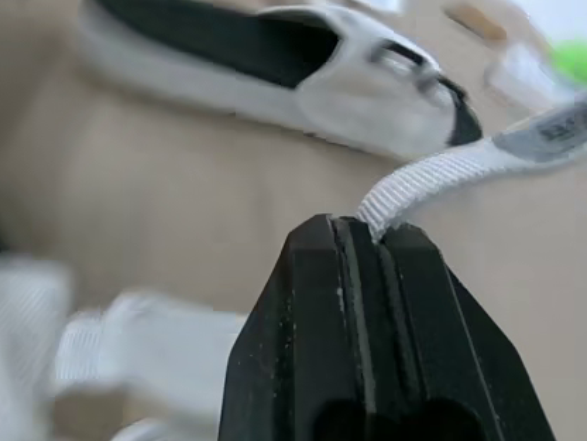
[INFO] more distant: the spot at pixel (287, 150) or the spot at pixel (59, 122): the spot at pixel (287, 150)
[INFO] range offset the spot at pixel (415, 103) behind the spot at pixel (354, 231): 222 mm
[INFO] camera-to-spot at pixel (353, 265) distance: 73 mm
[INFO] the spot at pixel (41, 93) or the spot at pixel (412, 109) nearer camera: the spot at pixel (41, 93)
